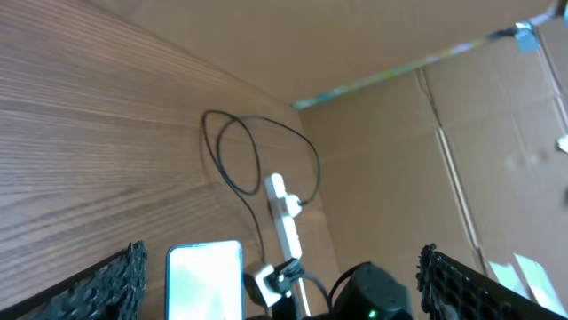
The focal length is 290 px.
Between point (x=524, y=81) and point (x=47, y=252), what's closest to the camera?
point (x=47, y=252)
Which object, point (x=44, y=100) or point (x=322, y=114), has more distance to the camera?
point (x=322, y=114)
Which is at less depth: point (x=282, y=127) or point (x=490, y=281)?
point (x=490, y=281)
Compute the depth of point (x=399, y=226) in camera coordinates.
about 95.5 cm
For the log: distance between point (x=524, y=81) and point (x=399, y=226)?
about 56.6 cm
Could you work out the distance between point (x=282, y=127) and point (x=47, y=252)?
about 68.8 cm
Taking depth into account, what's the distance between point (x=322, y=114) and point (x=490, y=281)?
about 102.3 cm
